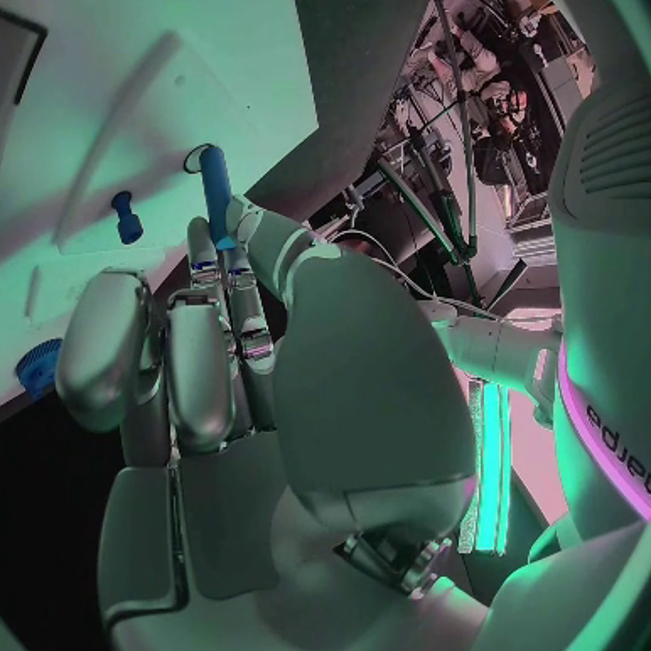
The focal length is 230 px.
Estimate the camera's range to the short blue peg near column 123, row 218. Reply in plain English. Looks like 80 millimetres.
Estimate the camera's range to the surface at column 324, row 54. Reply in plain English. Looks like 108 millimetres.
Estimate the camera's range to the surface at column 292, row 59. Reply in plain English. Looks like 95 millimetres.
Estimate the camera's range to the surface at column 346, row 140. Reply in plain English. Looks like 282 millimetres.
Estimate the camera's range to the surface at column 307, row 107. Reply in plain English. Looks like 151 millimetres.
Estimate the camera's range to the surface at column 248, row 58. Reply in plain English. Looks like 75 millimetres.
